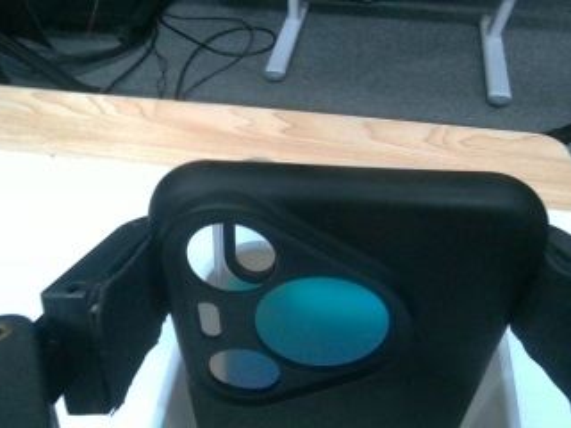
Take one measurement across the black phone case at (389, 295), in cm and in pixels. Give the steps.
Real size ≈ 7.4 cm
Edge pixels: (168, 295), (523, 295)
Apparent size = 523 − 168 = 355 px
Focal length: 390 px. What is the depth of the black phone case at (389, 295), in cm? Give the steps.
Distance from the camera = focal length × real size / apparent size = 390 × 7.4 / 355 = 8.1 cm
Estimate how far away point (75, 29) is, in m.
1.370
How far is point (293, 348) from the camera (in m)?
0.087
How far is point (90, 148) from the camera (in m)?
0.326
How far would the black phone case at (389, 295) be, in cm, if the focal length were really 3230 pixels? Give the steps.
Distance from the camera = focal length × real size / apparent size = 3230 × 7.4 / 355 = 67.3 cm
